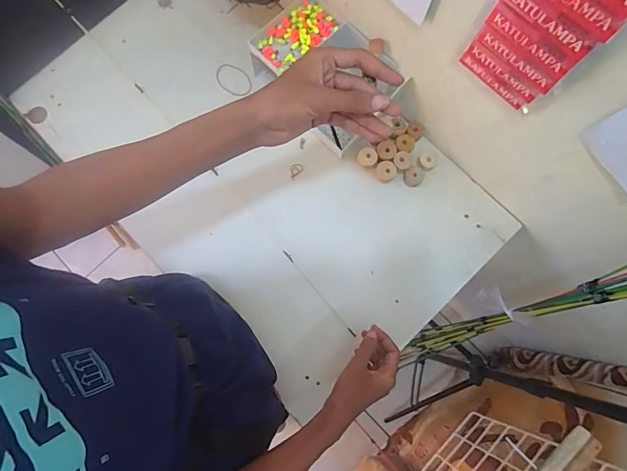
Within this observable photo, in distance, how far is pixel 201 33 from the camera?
2.554ft

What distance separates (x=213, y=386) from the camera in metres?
0.435

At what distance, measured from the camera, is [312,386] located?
65.7 centimetres

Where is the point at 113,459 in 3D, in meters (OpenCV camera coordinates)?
(-0.137, 0.153, 0.273)

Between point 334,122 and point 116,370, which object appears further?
point 334,122

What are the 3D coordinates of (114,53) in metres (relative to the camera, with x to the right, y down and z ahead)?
(-0.379, -0.345, 0.757)

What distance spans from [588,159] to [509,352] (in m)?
0.803

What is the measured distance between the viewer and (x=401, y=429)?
51.20 inches

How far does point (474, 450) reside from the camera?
2.512ft

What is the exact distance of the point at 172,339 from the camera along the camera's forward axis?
1.364ft

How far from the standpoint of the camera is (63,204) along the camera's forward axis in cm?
36.8

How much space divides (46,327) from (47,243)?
13.6 cm

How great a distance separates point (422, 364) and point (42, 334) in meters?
1.228

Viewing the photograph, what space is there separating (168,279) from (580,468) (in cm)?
56.5

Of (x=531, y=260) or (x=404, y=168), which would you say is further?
(x=531, y=260)

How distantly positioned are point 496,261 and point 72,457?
84.1 cm

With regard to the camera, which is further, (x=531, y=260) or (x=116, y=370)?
(x=531, y=260)

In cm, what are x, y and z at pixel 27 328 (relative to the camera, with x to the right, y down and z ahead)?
(-19.1, 6.2, 26.3)

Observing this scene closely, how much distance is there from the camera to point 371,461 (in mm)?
1113

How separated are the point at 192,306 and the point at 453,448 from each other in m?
0.641

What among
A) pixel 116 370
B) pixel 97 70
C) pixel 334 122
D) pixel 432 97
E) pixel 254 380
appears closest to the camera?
pixel 116 370

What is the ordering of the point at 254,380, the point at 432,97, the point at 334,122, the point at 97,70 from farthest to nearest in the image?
the point at 97,70
the point at 432,97
the point at 254,380
the point at 334,122

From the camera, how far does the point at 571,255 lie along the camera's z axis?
0.676 metres
